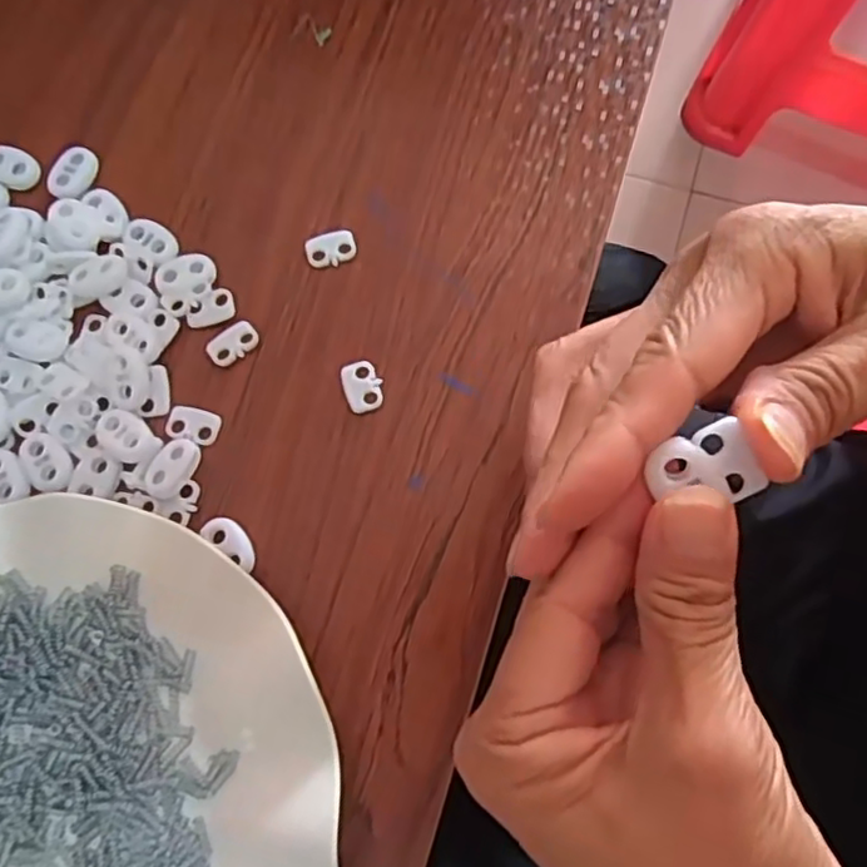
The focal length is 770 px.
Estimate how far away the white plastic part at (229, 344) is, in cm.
28.2
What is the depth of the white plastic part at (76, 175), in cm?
30.1
